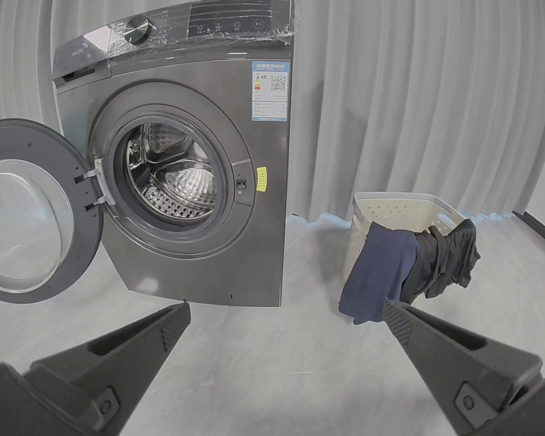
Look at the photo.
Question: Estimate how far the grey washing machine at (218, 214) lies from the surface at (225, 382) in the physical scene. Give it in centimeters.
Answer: 47.2 cm.

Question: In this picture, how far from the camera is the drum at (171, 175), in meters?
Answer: 0.768 m.

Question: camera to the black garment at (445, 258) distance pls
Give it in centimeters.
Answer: 48.0 cm.

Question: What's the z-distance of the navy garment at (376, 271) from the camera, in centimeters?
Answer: 50.1 cm.

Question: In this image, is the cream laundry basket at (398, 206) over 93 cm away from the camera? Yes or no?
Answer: No.

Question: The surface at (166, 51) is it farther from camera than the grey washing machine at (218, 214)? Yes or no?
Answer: No.

